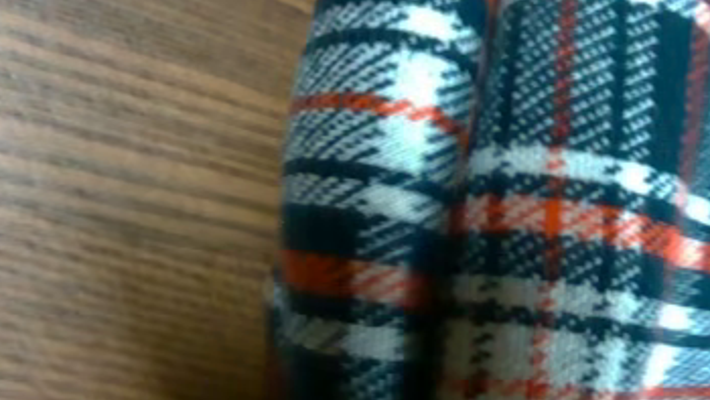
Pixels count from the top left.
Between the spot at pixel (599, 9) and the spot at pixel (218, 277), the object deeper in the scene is the spot at pixel (218, 277).
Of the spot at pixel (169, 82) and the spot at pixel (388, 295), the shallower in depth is the spot at pixel (388, 295).
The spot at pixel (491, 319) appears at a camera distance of 72 mm.
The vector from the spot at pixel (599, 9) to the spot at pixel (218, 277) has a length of 73 mm.
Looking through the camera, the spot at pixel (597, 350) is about 70 mm away.
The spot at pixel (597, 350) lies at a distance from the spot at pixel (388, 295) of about 24 mm.
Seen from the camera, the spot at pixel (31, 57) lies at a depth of 108 mm.
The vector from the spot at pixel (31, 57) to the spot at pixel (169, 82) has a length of 19 mm.
